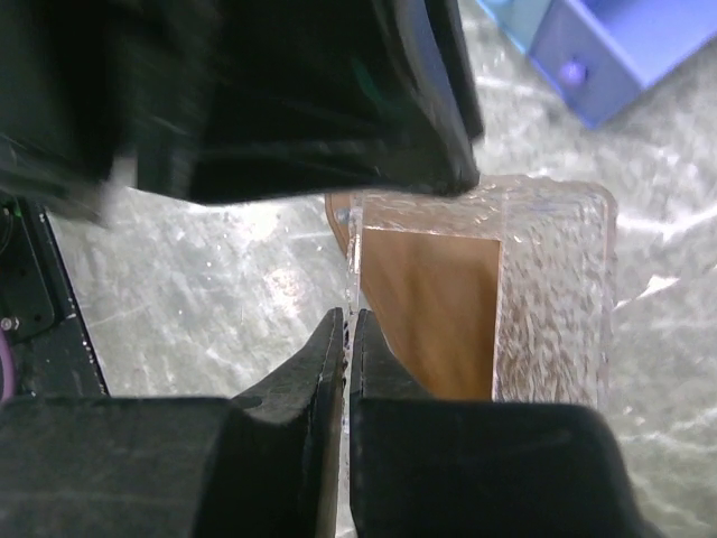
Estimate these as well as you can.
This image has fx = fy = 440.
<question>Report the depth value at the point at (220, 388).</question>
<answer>34.1 cm.</answer>
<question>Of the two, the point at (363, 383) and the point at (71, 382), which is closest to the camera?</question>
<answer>The point at (363, 383).</answer>
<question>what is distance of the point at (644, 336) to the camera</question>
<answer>30.7 cm.</answer>
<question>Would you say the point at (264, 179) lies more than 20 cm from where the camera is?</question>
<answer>No.</answer>
